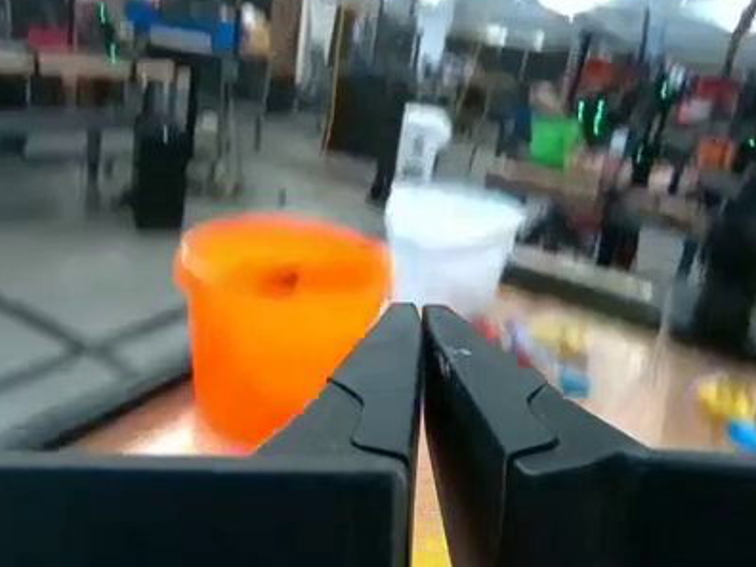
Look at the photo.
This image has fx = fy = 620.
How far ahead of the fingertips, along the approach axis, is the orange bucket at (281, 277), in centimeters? approximately 35.1 centimeters
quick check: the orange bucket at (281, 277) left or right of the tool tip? left
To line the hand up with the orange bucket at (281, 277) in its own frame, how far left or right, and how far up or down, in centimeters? 8.0 centimeters to the left; 14.8 centimeters down
